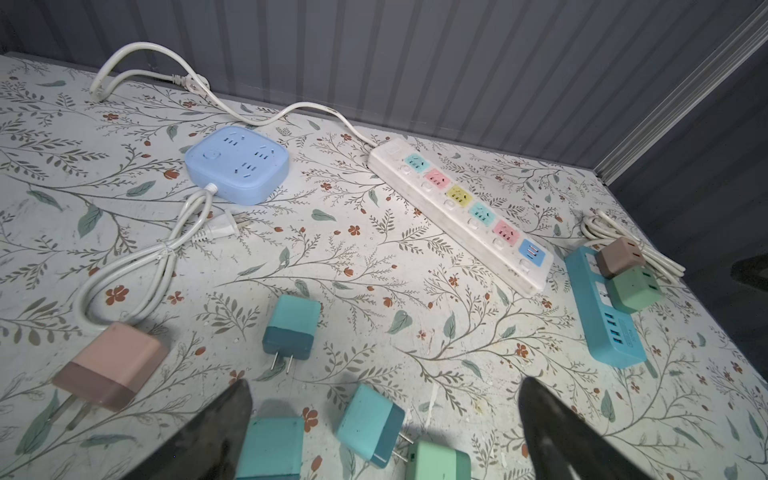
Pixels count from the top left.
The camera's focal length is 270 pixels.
Do we move right or left to line up with the short turquoise plastic power strip at (614, 345)?
Right

quick one: wrist camera frame, up or down for the fingers to point at the blue cube socket at (372, 422)
Down

what's the side-to-side gap from the fingers to the pale green cube adapter at (633, 287)
(in inches)
Right 12.4 in

In which direction and by how much should the end effector translate sideways to align with the blue cube socket at (372, 422)? (in inches)
Left 0.3 in

